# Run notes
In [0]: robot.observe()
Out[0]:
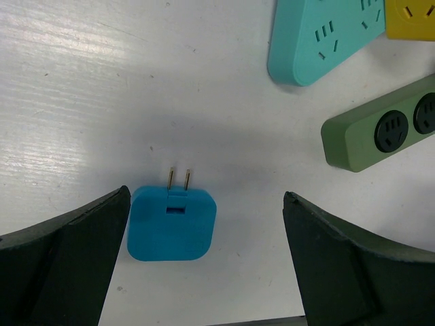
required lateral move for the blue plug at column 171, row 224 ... Left
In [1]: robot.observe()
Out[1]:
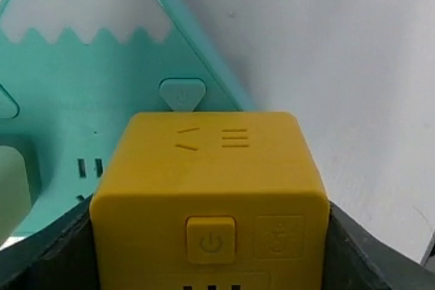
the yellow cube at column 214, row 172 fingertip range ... 2.8 cm
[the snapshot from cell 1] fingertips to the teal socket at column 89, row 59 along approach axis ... 4.8 cm
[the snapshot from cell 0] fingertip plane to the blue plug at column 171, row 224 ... 1.1 cm
